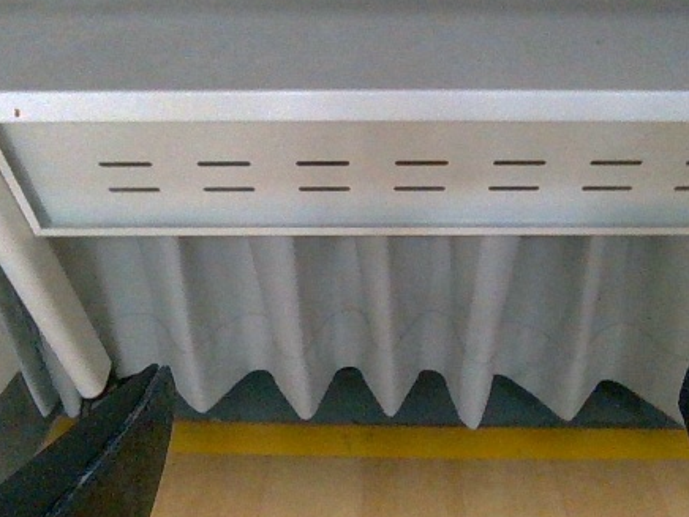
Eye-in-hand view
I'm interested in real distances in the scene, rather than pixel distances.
dist pixel 331,386 to pixel 13,391: 38 cm.
depth at pixel 331,386: 83 cm.
distant one of pixel 384,282, pixel 32,241: Pixel 384,282.
pixel 98,443 camera depth: 8 cm.
camera range to pixel 545,304: 75 cm.
